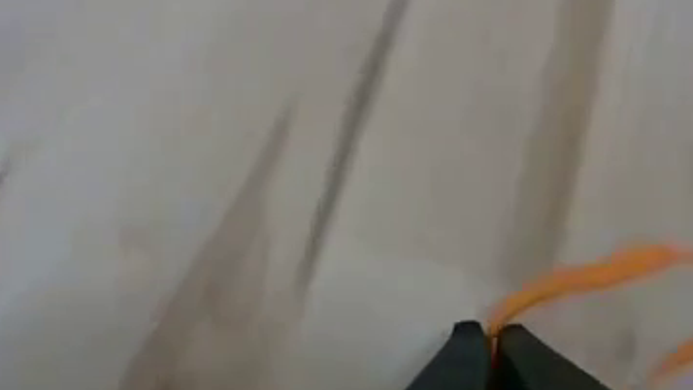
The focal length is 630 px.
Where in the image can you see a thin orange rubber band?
(641, 259)

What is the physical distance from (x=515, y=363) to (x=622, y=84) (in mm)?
77

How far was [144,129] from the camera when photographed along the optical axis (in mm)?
122

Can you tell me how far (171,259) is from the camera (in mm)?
113

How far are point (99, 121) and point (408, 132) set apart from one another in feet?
0.185

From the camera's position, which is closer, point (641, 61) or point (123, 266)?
point (123, 266)

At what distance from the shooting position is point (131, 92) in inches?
4.91

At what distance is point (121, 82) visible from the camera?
0.411ft

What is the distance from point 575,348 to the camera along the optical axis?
109 millimetres

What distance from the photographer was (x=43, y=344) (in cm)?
10.6

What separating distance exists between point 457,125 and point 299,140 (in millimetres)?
31

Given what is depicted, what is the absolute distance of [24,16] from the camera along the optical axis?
0.130 metres

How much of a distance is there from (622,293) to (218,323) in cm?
7.4

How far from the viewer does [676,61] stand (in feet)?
0.444

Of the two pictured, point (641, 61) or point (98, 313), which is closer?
point (98, 313)

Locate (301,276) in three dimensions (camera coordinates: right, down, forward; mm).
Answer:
(-8, 14, 112)

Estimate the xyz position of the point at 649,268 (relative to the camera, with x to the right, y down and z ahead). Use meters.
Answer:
(0.059, 0.014, 0.116)
